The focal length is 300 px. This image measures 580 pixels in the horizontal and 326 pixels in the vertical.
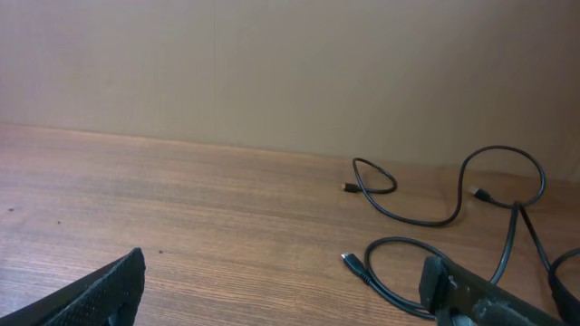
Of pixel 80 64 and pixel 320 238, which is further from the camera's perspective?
pixel 80 64

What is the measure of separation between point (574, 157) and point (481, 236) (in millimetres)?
347

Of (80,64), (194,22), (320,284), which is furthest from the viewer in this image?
(80,64)

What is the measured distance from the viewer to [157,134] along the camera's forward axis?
662mm

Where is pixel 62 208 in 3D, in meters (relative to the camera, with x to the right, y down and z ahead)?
(-0.320, 0.066, 0.413)

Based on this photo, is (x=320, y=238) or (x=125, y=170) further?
(x=125, y=170)

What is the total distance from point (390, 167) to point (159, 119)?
504 millimetres

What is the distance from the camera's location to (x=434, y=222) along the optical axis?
0.429m

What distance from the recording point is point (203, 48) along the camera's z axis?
56.9 centimetres

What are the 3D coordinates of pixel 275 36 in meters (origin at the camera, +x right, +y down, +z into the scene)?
(-0.022, -0.234, 0.545)

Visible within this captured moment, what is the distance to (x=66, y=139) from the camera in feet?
2.070

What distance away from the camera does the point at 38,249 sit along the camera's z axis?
342 mm

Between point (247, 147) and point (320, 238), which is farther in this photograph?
point (247, 147)

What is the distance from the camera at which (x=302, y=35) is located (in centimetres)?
53.8

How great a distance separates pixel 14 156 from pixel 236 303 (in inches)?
21.52

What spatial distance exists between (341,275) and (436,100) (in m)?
0.401

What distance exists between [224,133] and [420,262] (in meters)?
0.452

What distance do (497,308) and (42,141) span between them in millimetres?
785

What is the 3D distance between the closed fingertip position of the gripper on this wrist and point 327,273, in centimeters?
26.4

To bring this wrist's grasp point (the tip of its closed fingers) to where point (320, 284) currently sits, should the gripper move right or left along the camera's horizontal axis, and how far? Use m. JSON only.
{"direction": "right", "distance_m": 0.037}

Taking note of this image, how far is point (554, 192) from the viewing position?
54.3 centimetres

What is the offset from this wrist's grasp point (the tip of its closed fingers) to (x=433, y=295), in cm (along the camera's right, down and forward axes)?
(4.6, 0.7, -0.3)

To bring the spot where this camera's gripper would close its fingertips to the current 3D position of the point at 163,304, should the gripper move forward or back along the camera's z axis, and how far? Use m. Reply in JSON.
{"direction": "forward", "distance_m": 0.193}

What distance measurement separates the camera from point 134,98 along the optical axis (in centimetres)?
63.1

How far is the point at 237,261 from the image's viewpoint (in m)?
0.345

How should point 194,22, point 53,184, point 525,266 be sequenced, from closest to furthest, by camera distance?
point 525,266 < point 53,184 < point 194,22

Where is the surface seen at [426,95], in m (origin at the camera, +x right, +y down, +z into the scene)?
(0.265, -0.127, 0.556)
